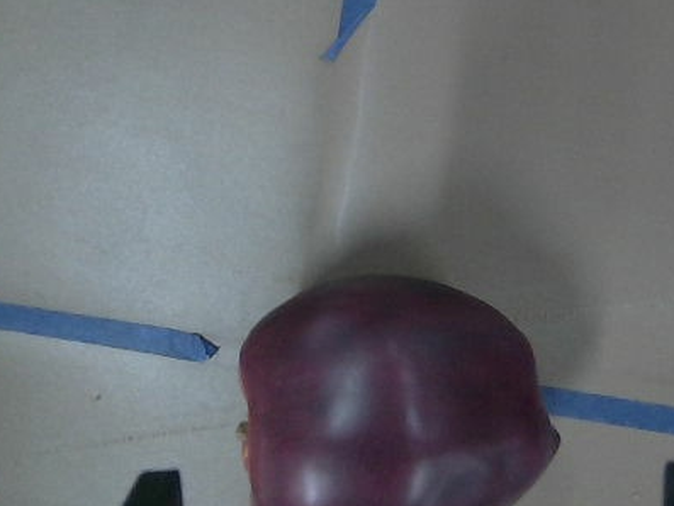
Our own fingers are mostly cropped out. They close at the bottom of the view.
Q: tcp to the dark maroon apple at (391, 430) along the approach axis, how far
(in millimetres)
A: 32 millimetres.
Q: Lateral offset, tool tip to the dark maroon apple at (391, 430), in millimetres?
A: Left: 4 millimetres.
